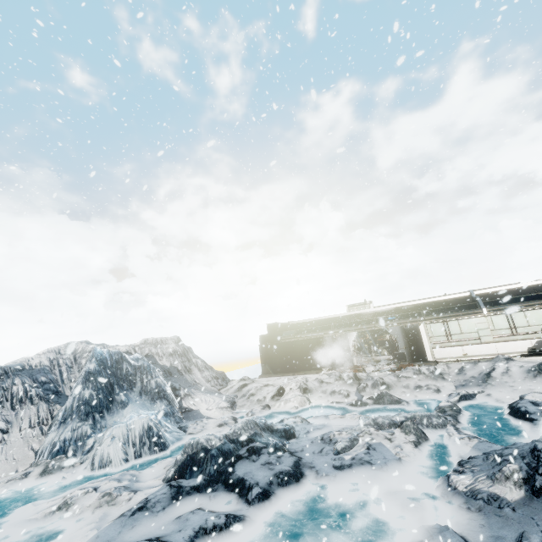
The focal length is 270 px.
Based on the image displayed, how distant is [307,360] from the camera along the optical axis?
23625 millimetres

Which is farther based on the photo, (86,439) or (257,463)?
(86,439)

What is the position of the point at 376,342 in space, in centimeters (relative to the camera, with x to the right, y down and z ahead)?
(1070, 726, 2750)

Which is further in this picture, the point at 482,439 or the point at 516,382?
the point at 516,382

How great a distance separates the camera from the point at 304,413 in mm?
15844

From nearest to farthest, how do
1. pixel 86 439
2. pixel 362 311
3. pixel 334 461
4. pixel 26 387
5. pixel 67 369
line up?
1. pixel 334 461
2. pixel 86 439
3. pixel 26 387
4. pixel 67 369
5. pixel 362 311

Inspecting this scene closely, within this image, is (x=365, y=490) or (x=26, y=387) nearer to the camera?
(x=365, y=490)

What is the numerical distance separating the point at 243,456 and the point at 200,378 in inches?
556

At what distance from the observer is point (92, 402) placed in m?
15.0

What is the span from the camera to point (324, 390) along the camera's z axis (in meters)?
17.6

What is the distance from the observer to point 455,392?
14.6 metres

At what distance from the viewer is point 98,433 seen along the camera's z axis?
13562 millimetres

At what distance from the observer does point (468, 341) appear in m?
18.5

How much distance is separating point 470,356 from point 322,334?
10.5 meters

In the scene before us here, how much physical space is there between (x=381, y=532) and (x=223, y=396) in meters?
15.0

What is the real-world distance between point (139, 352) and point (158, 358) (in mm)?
1789

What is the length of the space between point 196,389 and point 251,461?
12.5 metres

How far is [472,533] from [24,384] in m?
21.0

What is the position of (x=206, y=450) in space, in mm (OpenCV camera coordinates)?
(-2223, 6174, 9297)

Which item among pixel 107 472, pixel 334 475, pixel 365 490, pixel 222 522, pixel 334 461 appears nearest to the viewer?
pixel 222 522

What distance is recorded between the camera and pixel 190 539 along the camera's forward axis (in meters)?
6.08

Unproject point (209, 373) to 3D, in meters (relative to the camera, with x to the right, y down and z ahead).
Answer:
(-5.25, 8.72, 23.16)

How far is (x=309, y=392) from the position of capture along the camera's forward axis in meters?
17.8
